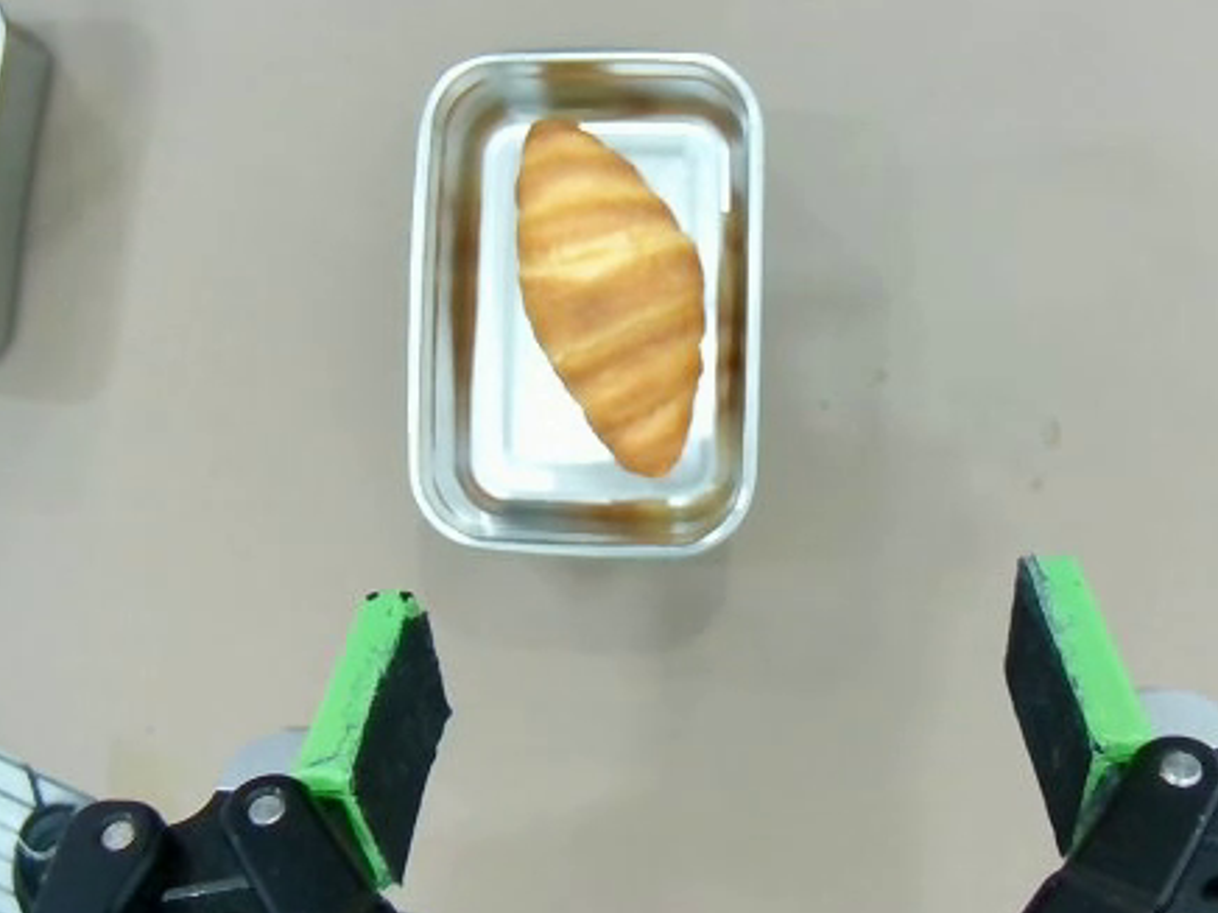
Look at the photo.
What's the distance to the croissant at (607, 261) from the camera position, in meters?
Roughly 0.366 meters.
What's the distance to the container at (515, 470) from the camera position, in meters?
Roughly 0.416 meters.
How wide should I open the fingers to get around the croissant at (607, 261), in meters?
Roughly 0.066 meters.
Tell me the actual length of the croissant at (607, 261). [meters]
Roughly 0.126 meters.
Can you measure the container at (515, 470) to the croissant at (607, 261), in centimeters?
Roughly 10.5 centimeters.
